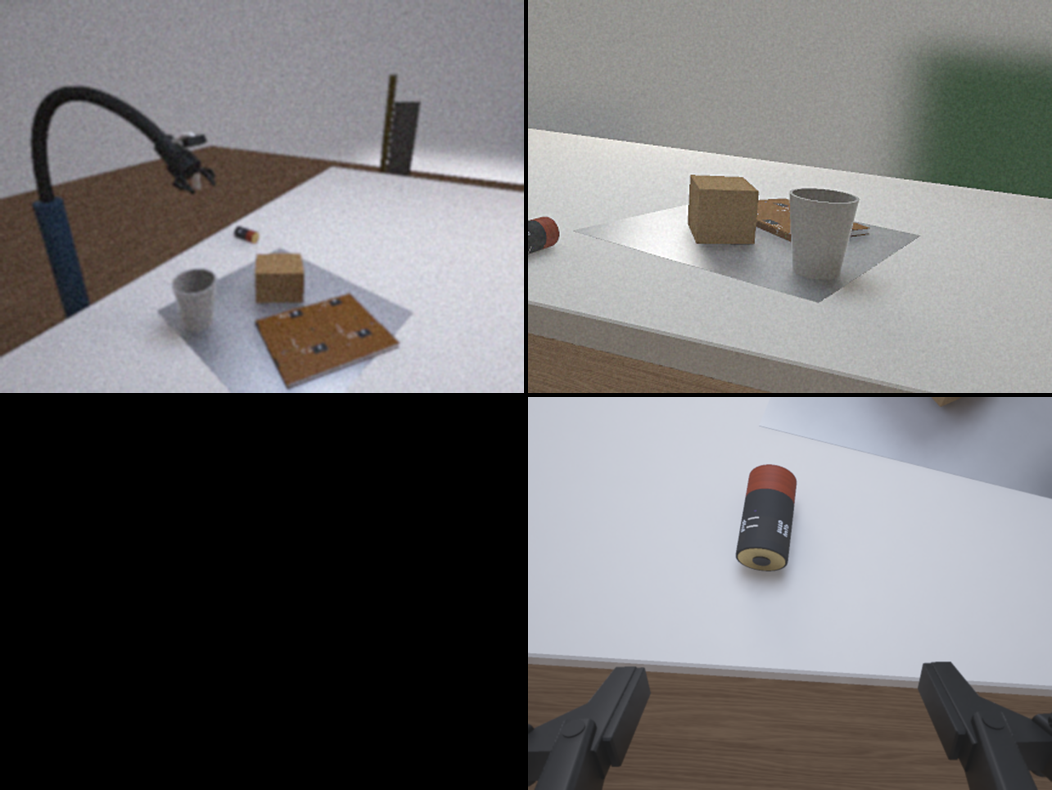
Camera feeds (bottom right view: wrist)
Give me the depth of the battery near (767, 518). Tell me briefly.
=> 236 millimetres or so.
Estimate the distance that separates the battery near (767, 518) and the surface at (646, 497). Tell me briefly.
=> About 99 millimetres, straight-line.
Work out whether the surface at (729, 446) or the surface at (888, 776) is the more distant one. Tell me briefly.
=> The more distant is the surface at (888, 776).
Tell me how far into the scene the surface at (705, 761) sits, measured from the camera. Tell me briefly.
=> Close to 1043 millimetres.
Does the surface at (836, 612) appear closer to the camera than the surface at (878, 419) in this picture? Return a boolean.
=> true
